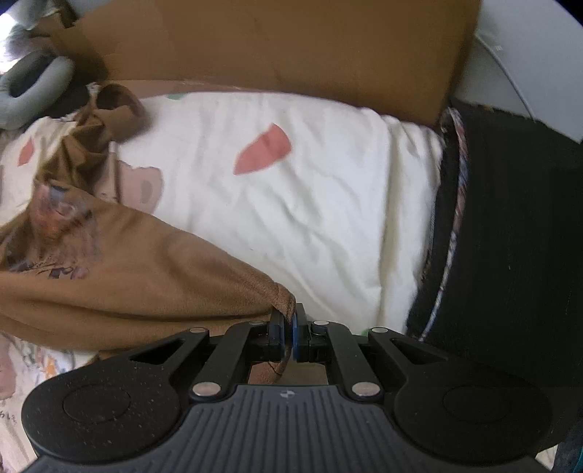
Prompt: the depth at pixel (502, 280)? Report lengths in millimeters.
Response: 127 millimeters

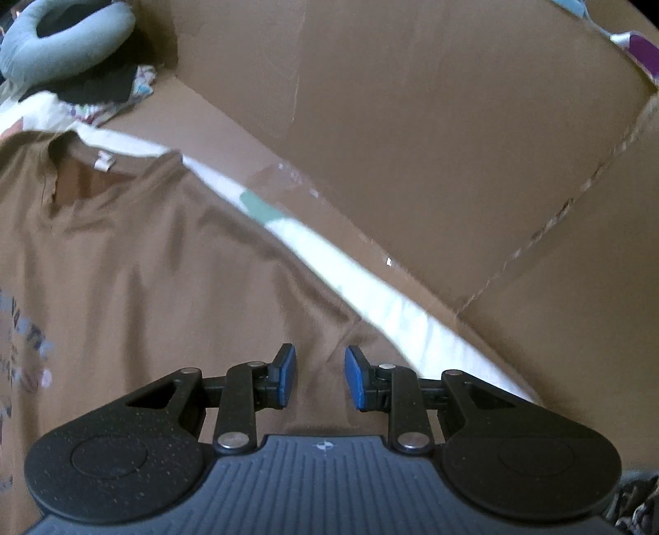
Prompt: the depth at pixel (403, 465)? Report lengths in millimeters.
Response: 49 millimeters

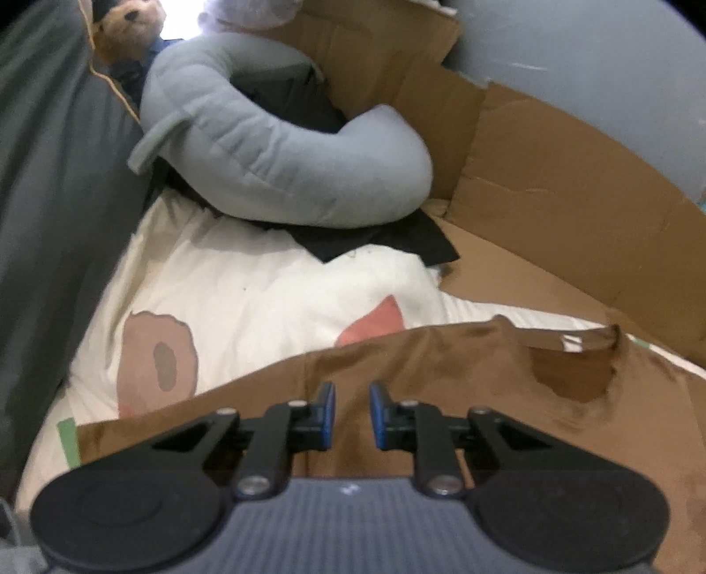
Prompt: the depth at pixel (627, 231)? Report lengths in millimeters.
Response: 305 millimeters

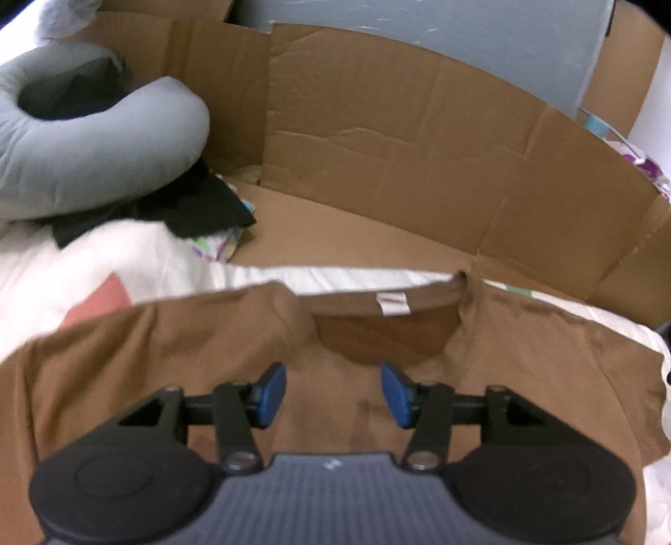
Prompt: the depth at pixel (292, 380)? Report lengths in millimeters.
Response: 196 millimeters

